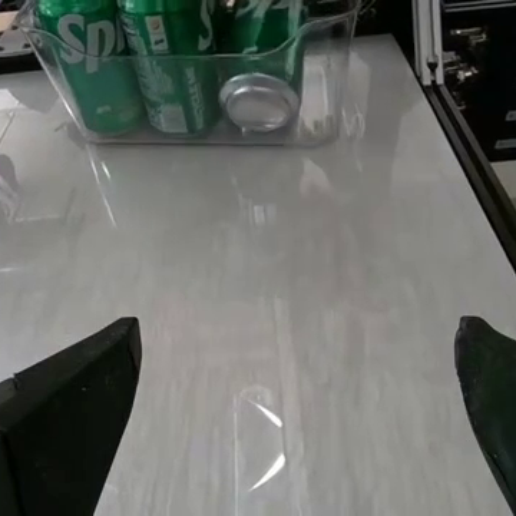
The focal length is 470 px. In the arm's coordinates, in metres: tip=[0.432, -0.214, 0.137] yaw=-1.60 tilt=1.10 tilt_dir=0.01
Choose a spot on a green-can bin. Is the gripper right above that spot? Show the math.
Green-can bin: at (327, 72)
Going straight down, the gripper lands at: (305, 511)
Offset right in the picture ≈ 0.038 m
Offset up in the picture ≈ 0.297 m
Picture right, in the arm's axes = (cos(yaw), sin(yaw)) = (cos(-1.60), sin(-1.60)) = (-0.029, -1.000)
Picture up, in the arm's axes = (-sin(yaw), cos(yaw)) = (1.000, -0.029)
Move = offset right × picture right + offset up × picture up = 0.038 × (-0.029, -1.000) + 0.297 × (1.000, -0.029) = (0.296, -0.047) m
Target = tip + move = (0.432, -0.214) + (0.296, -0.047) = (0.728, -0.261) m
Distance to move = √(0.296² + (-0.047)²) = 0.300 m
Lined up (within 0.02 m)? 0.300 ≥ 0.02, so no
